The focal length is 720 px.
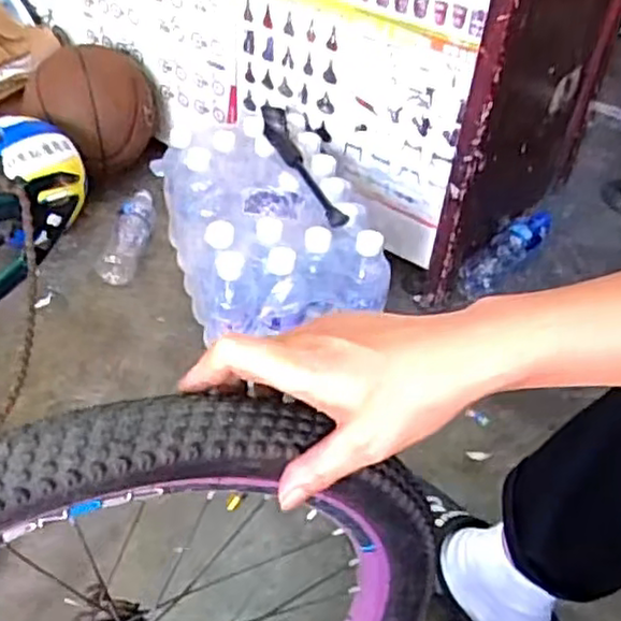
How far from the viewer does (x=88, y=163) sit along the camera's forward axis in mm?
1244

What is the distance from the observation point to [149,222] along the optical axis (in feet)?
4.012

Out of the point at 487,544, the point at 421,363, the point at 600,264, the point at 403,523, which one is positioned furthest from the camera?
the point at 600,264

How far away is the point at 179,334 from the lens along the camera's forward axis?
107.8 cm

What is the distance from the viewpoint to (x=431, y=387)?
0.374 m

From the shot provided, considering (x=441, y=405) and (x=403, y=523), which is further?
(x=403, y=523)

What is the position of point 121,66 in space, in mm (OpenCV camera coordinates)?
(-347, -444, 1274)

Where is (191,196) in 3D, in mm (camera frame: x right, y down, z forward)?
(-177, -167, 1033)

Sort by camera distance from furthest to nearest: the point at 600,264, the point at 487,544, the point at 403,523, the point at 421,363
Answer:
1. the point at 600,264
2. the point at 487,544
3. the point at 403,523
4. the point at 421,363

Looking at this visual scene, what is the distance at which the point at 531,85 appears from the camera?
3.667 feet

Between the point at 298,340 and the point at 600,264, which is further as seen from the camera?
the point at 600,264

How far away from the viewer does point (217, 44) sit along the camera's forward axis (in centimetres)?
118.4

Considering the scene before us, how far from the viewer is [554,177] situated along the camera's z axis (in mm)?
1326

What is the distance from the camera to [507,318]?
389mm

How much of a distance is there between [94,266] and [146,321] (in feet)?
0.483

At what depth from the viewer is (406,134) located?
3.474 ft

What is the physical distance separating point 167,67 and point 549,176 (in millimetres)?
694

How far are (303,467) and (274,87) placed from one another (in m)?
0.877

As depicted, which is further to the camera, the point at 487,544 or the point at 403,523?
the point at 487,544

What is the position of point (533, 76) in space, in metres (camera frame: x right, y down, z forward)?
(0.319, -0.345, 1.106)

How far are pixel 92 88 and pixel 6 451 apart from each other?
102.7cm

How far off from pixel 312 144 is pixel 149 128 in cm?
35.6

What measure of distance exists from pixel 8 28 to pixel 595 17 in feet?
3.341
